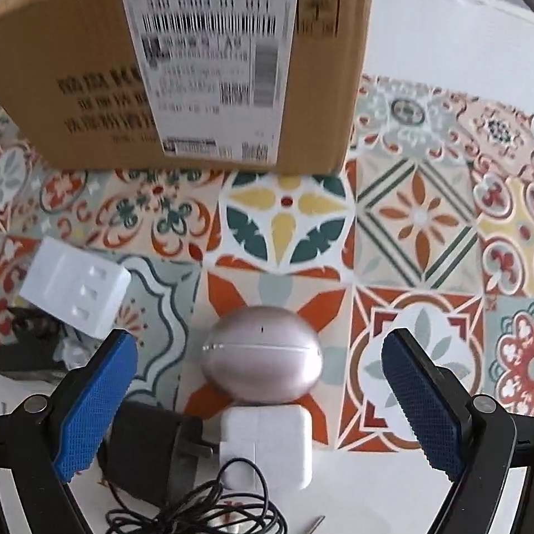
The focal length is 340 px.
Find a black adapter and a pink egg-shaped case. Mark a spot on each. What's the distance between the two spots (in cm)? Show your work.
Black adapter: at (148, 451), depth: about 13.9 cm
Pink egg-shaped case: at (260, 354), depth: about 15.9 cm
Offset across the image: about 7.3 cm
Depth offset = 15.9 - 13.9 = 2.0 cm
Distance = sqrt(offset across the image^2 + depth offset^2) = sqrt(7.3^2 + 2.0^2) = 7.6 cm
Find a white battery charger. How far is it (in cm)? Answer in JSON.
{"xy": [76, 287], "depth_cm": 19.4}
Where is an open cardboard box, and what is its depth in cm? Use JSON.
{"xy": [188, 63], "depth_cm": 14.7}
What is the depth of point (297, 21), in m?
0.121
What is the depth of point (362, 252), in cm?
20.6
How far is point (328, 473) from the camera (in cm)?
15.4
